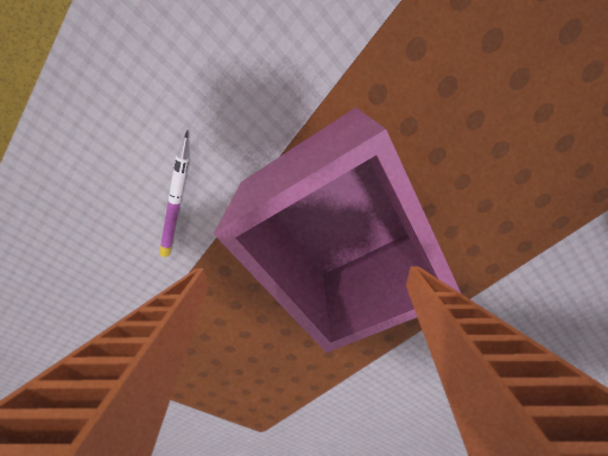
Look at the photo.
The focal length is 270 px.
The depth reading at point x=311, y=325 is 6.4 inches.
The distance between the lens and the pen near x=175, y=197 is 7.3 inches.
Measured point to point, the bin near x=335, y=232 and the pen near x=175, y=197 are 4.6 inches apart.
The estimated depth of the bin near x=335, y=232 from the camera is 8.0 inches.
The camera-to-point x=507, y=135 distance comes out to 6.8 inches.
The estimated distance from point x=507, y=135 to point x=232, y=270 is 8.6 inches.
